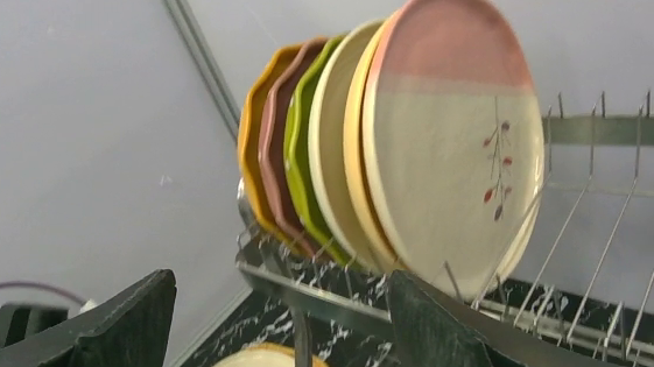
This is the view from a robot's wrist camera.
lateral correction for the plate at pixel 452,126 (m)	right by 0.114
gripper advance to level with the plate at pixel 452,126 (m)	0.162
